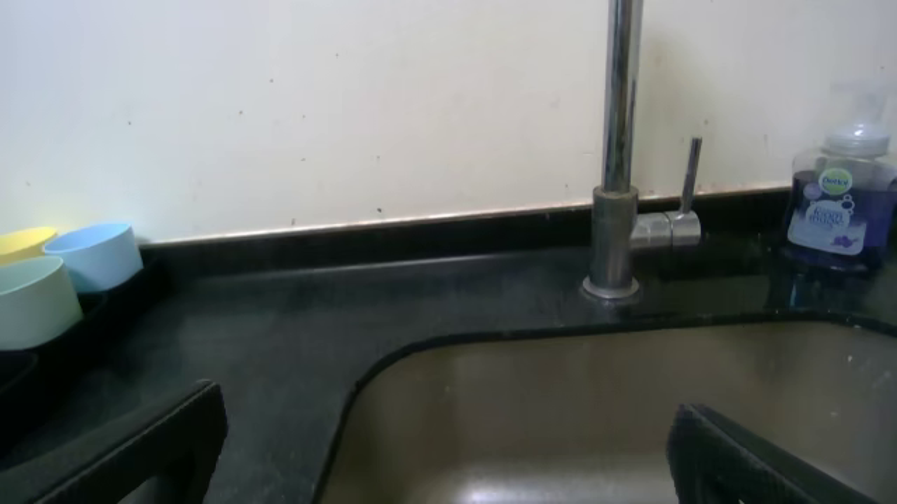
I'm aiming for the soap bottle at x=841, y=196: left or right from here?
For the soap bottle at x=841, y=196, it's right.
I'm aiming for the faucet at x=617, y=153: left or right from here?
For the faucet at x=617, y=153, it's right.
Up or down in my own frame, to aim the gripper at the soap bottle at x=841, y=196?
It's down.
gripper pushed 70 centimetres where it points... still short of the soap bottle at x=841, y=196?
no
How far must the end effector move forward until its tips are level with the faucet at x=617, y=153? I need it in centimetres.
It's 29.0 centimetres.
